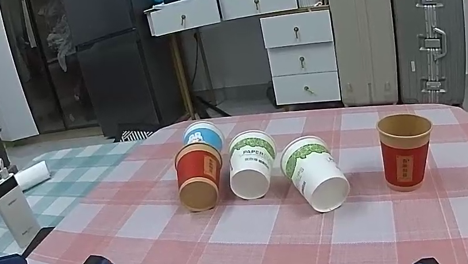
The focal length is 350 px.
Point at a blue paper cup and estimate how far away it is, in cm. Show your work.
Position in the image: (199, 131)
Edges: (186, 130), (223, 139)
Size in pixels = √((223 - 186)² + (139 - 130)²) = 38 px
Actual size ≈ 6.5 cm
Depth = focal length × actual size / size in pixels = 350 × 6.5 / 38 = 59.9 cm
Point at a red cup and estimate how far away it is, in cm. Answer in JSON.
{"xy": [417, 133], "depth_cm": 43.1}
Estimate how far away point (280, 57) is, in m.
1.752
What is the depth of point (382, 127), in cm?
44.1
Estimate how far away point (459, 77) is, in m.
1.507
